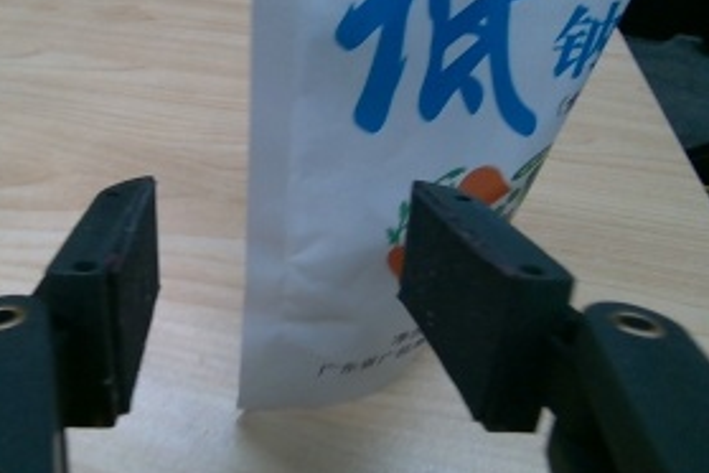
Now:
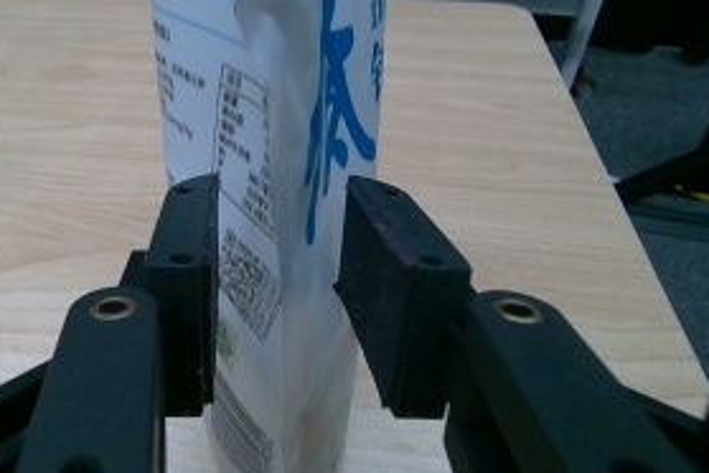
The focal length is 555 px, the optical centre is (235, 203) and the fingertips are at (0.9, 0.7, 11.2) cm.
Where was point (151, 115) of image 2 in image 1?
[215, 63]
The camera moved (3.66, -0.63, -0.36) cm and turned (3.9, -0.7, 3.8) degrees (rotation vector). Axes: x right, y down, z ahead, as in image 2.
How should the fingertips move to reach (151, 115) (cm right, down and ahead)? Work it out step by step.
In image 1: (215, 63)
Lens distortion: small
With the camera's turn undone = (215, 63) rotated by (-3.9, 0.7, -3.8) degrees = (214, 104)
Disparity in x = 214 − 151 = 63 px
Pixels from centre = 214 − 235 = -21 px
Depth = (focal length × move right − pixels from centre × move ahead) ÷ disparity = (555 × 3.66 − (-21) × (-0.36)) ÷ 63 = (2031.3 − 7.56) ÷ 63 = 2023.74 ÷ 63 = 32.1 cm
Right of the camera = (x − centre x) × depth ÷ focal length = (151 − 235) × 32.1 ÷ 555 = -4.9 cm
Down from the camera = (y − centre y) × depth ÷ focal length = (115 − 203) × 32.1 ÷ 555 = -5.1 cm
From the fingertips = (right, down, depth) − fingertips = (-4.9, -5.1, 32.1) − (0.9, 0.7, 11.2) = (-5.8, -5.8, 20.9) cm
If I closed now, would that point be between the fingertips? no
